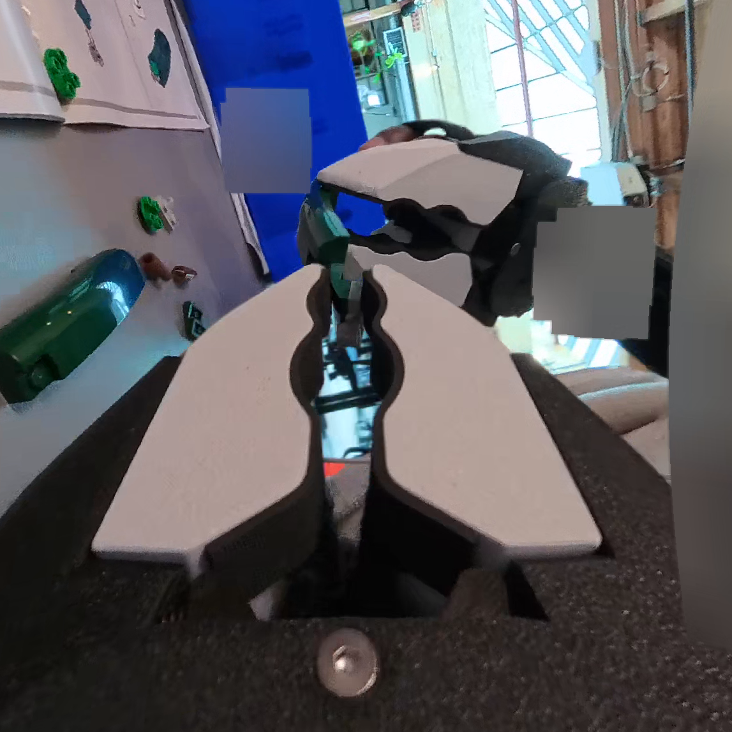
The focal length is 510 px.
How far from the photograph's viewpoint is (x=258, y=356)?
0.310ft

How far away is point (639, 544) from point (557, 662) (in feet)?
0.072

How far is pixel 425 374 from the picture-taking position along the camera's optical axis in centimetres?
9.1

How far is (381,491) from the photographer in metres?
0.075

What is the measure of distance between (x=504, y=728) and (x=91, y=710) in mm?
37

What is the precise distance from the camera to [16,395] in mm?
118

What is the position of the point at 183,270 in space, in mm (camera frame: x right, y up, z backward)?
(-87, 46, -236)

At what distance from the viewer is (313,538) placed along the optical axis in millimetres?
81

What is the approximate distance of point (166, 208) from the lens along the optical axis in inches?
9.10

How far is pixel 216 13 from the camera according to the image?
320 millimetres

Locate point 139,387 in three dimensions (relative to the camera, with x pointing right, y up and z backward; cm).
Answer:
(-3.9, -0.3, -8.8)

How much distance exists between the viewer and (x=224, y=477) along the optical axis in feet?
0.244

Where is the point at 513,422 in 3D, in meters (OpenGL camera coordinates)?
(0.023, -0.008, -0.083)

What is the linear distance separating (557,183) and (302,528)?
0.209 meters

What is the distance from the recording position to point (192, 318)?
23.8 centimetres
